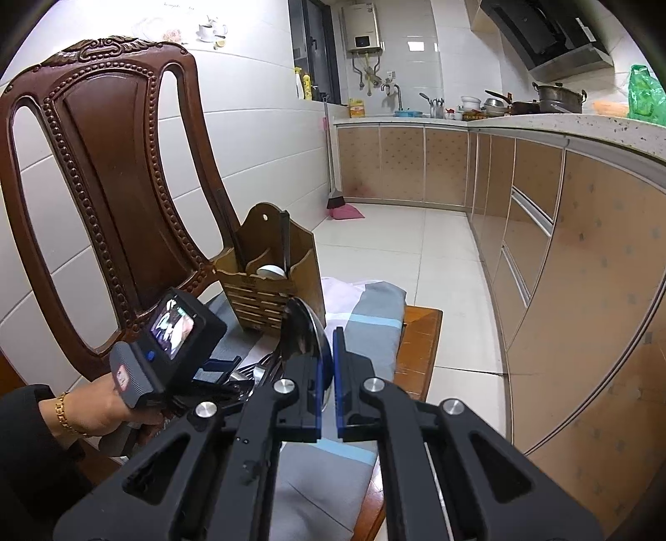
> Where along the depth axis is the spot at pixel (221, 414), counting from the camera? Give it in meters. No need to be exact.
0.06m
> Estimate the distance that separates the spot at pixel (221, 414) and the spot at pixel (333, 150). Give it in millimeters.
2251mm
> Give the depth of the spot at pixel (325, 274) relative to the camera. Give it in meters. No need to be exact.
1.38m
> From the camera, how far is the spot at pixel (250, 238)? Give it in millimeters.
376mm
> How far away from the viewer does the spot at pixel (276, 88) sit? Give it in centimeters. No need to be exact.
117cm
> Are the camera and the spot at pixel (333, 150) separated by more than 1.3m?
Yep
